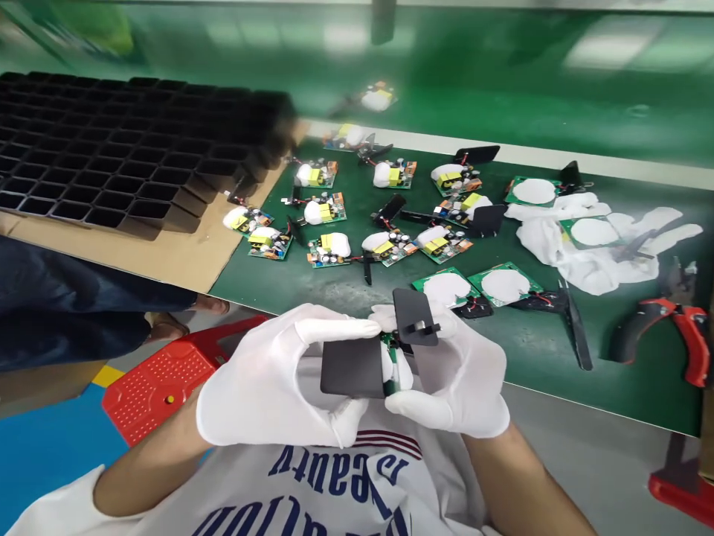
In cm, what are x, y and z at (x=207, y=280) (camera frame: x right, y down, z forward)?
(-19.8, 2.2, 31.2)

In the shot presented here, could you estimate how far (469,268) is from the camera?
1.013 feet

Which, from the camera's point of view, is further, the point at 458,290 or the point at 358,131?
the point at 358,131

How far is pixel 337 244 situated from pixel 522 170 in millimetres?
281

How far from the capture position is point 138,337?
770 millimetres

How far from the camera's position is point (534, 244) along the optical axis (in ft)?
0.980

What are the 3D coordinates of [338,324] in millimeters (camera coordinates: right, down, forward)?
(-12, 48, 159)

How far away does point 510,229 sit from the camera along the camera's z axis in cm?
31.7

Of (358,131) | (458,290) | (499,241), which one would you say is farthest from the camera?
(358,131)

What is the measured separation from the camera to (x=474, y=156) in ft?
1.147

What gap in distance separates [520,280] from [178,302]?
2.970 feet

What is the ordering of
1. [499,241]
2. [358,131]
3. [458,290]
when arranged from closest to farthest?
[458,290] → [499,241] → [358,131]

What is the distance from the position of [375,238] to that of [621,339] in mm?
281

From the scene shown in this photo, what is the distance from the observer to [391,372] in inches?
6.47

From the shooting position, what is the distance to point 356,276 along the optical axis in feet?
1.002

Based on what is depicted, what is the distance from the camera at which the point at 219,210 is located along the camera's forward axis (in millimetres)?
341

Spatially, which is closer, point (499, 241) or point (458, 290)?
point (458, 290)

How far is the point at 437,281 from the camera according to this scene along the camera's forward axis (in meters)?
0.277

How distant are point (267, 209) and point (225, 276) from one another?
0.137 metres

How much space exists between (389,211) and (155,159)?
0.322 meters

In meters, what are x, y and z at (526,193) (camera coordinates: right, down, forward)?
(0.199, -0.117, 0.307)

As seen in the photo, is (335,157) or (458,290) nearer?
(458,290)

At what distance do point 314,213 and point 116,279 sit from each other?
591 millimetres
